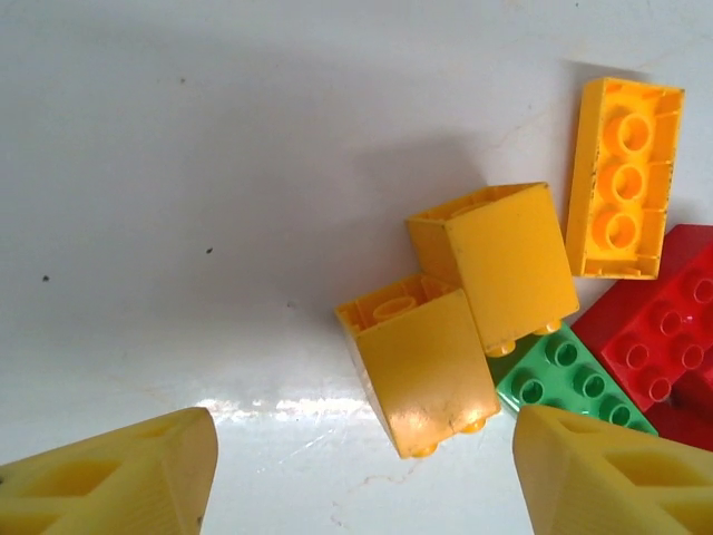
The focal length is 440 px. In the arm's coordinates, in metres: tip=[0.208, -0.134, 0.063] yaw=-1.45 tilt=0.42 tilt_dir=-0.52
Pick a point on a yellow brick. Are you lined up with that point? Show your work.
Yellow brick: pixel (630, 119)
Spot straight below the gripper: (324, 359)
Offset right in the picture ≈ 0.101 m
Offset up in the picture ≈ 0.074 m
Picture right, in the arm's axes = (cos(yaw), sin(yaw)) = (cos(-1.45), sin(-1.45)) = (0.121, -0.993)
Picture up, in the arm's axes = (-sin(yaw), cos(yaw)) = (0.993, 0.121)
Move = offset right × picture right + offset up × picture up = 0.101 × (0.121, -0.993) + 0.074 × (0.993, 0.121) = (0.086, -0.091) m
Goal = tip + move = (0.208, -0.134) + (0.086, -0.091) = (0.294, -0.225) m
Length of the move = √(0.086² + (-0.091)²) = 0.125 m
Lined up (within 0.02 m)? 0.125 ≥ 0.02, so no
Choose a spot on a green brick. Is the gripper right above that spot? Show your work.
Green brick: pixel (550, 370)
Spot straight below the gripper: (324, 359)
Offset right in the picture ≈ 0.070 m
Offset up in the picture ≈ -0.005 m
Picture right, in the arm's axes = (cos(yaw), sin(yaw)) = (cos(-1.45), sin(-1.45)) = (0.121, -0.993)
Picture up, in the arm's axes = (-sin(yaw), cos(yaw)) = (0.993, 0.121)
Move = offset right × picture right + offset up × picture up = 0.070 × (0.121, -0.993) + (-0.005) × (0.993, 0.121) = (0.004, -0.070) m
Goal = tip + move = (0.208, -0.134) + (0.004, -0.070) = (0.212, -0.204) m
Length of the move = √(0.004² + (-0.070)²) = 0.070 m
Lined up (within 0.02 m)? 0.070 ≥ 0.02, so no
